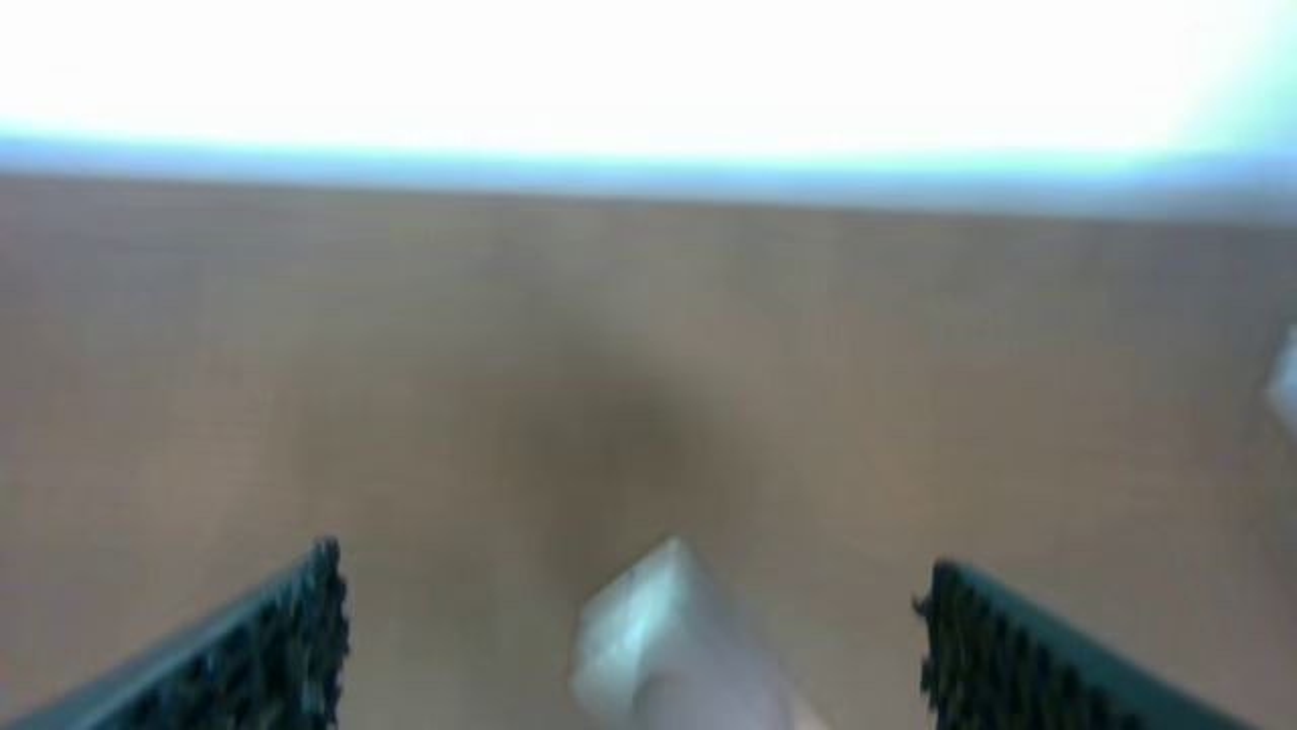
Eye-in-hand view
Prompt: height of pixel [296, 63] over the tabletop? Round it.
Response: 4 inches

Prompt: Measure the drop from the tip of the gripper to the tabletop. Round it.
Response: 12 inches

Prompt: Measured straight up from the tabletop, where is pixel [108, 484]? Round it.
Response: 0 inches

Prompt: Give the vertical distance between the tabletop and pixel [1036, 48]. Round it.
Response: 6 inches

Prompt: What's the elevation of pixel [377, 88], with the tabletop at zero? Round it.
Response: 3 inches

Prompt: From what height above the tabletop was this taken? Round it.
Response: 16 inches

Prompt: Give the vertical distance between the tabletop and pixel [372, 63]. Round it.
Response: 4 inches

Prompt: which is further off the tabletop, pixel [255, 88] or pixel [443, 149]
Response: pixel [255, 88]

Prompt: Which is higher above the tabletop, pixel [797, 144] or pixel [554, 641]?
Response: pixel [797, 144]

